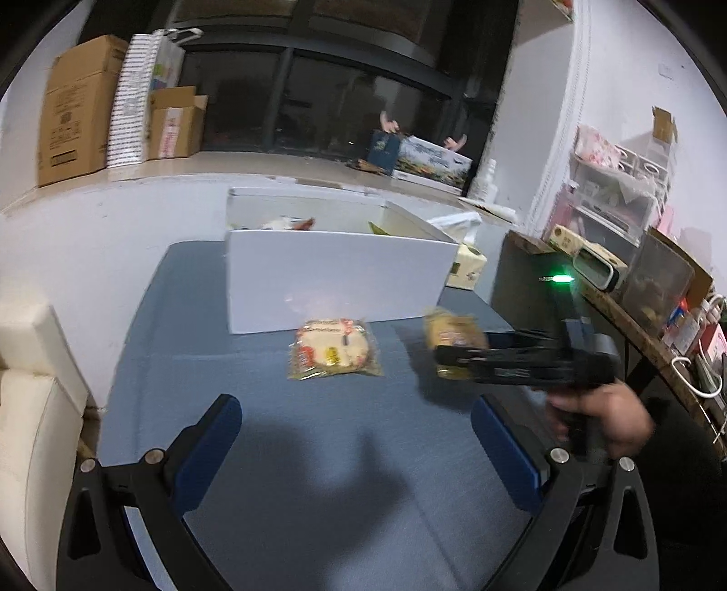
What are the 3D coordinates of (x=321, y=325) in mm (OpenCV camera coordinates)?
(-42, 11, 312)

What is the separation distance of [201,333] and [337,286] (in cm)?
16.2

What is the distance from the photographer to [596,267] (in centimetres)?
49.7

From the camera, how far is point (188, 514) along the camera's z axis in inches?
5.06

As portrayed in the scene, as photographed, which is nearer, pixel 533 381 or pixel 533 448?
pixel 533 448

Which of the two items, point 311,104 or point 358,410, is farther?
point 311,104

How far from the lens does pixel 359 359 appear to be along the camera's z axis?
0.914 feet

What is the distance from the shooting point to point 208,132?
730 mm

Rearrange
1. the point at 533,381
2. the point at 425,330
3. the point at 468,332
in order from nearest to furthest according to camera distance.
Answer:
the point at 533,381 < the point at 468,332 < the point at 425,330

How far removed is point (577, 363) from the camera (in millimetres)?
159

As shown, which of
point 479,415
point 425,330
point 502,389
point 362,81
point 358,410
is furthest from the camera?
point 362,81

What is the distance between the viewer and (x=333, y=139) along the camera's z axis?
0.910 meters

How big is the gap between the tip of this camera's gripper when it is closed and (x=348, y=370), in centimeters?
14.4

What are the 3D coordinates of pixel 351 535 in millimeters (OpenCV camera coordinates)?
(-4, 154, 151)

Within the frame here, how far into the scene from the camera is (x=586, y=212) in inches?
25.95

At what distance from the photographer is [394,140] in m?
0.789

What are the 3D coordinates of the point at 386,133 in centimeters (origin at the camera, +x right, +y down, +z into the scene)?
(10.0, -63.2, 82.5)

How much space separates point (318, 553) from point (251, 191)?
45.2 cm

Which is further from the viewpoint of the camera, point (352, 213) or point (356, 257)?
point (352, 213)

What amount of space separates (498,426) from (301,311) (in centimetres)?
25.3

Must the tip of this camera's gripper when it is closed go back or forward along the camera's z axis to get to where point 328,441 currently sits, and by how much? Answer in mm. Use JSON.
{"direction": "forward", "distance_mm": 83}

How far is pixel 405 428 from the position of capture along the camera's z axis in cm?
24.1

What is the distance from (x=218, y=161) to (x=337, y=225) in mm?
375

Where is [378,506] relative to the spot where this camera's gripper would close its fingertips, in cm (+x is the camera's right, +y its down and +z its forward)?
(1.6, 10.9, 4.4)

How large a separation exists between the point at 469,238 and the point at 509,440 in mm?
502

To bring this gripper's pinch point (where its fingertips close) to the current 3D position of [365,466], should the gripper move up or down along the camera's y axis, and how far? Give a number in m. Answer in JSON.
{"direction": "down", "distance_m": 0.087}

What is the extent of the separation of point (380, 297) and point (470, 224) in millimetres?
279
